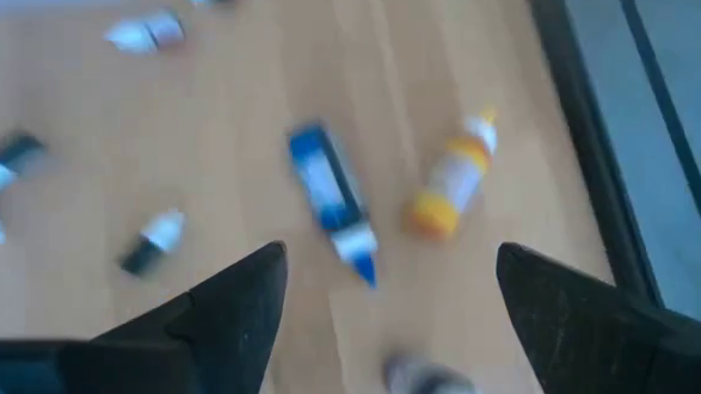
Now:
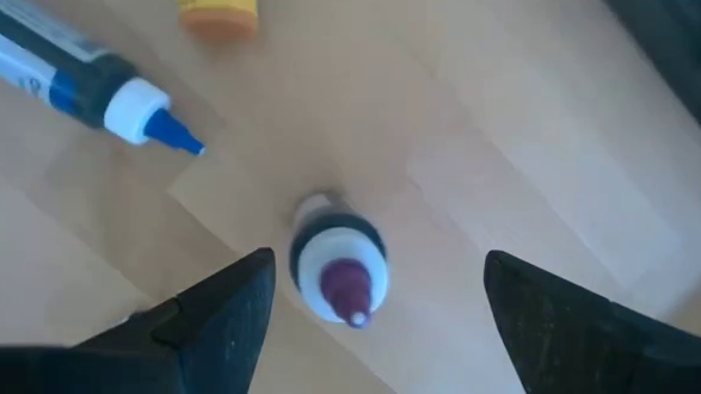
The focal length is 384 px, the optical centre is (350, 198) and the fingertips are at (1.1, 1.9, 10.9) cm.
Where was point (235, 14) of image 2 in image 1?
[436, 223]
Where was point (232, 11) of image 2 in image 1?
[434, 220]
